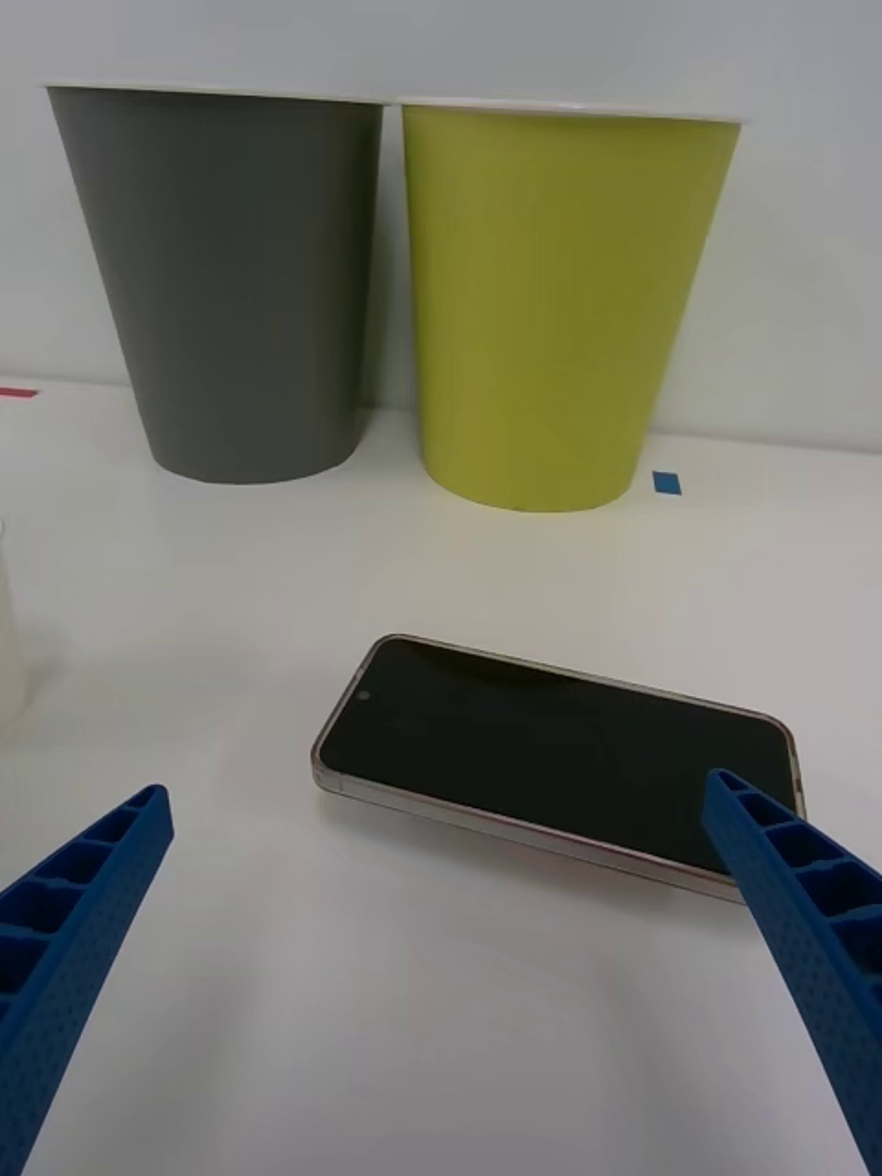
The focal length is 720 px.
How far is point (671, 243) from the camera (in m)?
0.394
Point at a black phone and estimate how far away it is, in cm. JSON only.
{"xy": [563, 737], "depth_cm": 25.7}
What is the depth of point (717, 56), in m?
0.468
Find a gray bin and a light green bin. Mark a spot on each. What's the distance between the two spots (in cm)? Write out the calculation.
Gray bin: at (230, 276), depth ≈ 41.9 cm
Light green bin: at (563, 304), depth ≈ 40.2 cm
Offset in the image plane ≈ 19.3 cm
Depth offset = 41.9 − 40.2 = 1.7 cm
Straight-line distance = √(offset in the image plane² + depth offset²) = √(19.3² + 1.7²) = 19.4 cm
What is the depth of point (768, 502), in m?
0.516
